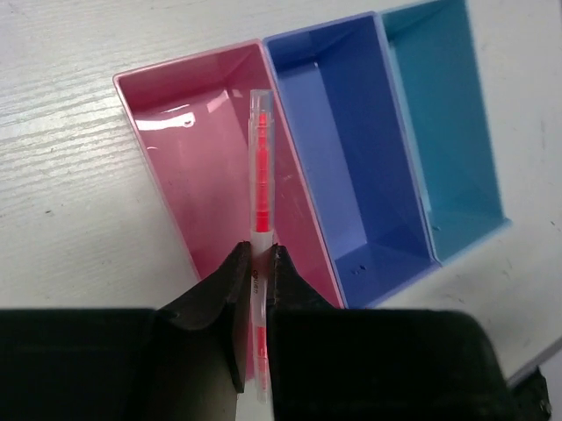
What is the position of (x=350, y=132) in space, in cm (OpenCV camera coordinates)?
(5.7, -6.1, 25.8)

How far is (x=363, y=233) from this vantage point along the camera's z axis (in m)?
0.293

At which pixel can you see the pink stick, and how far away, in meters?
(261,175), 0.132 meters

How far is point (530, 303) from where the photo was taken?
1.305ft

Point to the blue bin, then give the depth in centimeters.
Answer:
[351,132], 25.7 centimeters

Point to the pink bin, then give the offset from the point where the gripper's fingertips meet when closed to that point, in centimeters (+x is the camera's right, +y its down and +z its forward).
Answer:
(157, 174), offset (-7.1, -4.3, 7.6)

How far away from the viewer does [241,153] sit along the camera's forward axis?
0.244 m

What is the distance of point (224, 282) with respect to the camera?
9.9cm

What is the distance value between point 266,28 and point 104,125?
0.431 feet

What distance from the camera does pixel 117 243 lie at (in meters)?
0.223

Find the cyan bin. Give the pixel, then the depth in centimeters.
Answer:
[448,114], 26.5 centimeters

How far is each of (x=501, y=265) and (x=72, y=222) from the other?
40.8 centimetres

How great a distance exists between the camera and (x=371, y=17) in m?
0.197

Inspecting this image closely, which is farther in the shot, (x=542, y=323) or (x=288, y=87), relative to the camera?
(x=542, y=323)

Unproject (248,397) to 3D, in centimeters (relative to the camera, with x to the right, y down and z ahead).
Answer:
(-2.0, 14.6, 27.2)

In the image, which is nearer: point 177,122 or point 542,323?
point 177,122

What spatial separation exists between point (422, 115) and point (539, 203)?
212 millimetres

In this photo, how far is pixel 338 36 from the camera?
217 millimetres

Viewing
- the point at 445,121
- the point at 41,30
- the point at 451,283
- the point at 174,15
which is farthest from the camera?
the point at 451,283

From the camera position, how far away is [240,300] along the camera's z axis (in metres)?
0.094

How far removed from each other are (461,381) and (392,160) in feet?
0.711
